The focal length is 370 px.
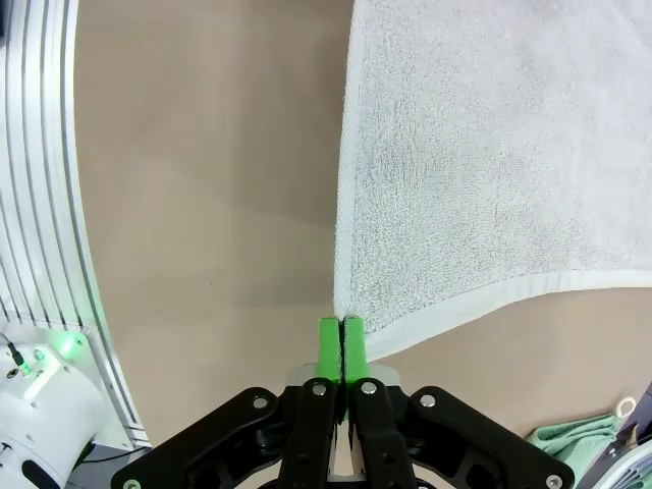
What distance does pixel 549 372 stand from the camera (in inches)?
10.88

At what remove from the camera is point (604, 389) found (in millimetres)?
302

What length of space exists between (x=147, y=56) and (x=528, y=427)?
442mm

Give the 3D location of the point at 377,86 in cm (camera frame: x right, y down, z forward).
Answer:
(2.4, -7.9, 16.5)

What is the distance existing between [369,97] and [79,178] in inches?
6.96

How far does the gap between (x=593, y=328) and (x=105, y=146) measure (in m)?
0.396

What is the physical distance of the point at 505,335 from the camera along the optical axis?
0.253 m

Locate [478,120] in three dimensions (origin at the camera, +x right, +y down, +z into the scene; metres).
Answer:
(0.080, -0.068, 0.177)

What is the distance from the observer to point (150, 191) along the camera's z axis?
196 mm

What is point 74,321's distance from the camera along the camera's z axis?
0.382 meters

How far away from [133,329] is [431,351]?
0.214 meters

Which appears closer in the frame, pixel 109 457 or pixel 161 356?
pixel 161 356

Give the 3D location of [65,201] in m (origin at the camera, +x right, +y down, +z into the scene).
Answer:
(-0.281, -0.052, 0.325)

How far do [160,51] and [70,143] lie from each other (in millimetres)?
220

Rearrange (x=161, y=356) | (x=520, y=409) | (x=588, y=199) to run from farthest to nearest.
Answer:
(x=520, y=409), (x=161, y=356), (x=588, y=199)

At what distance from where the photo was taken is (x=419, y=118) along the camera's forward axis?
0.568 ft

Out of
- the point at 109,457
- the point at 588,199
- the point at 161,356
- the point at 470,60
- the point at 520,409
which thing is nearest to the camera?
the point at 470,60

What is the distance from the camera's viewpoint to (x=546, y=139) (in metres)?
0.190

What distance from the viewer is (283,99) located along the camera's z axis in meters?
0.181

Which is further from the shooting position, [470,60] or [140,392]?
[140,392]

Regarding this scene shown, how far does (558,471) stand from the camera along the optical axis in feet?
0.211

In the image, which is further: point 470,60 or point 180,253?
point 180,253

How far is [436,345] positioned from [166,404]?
218 mm
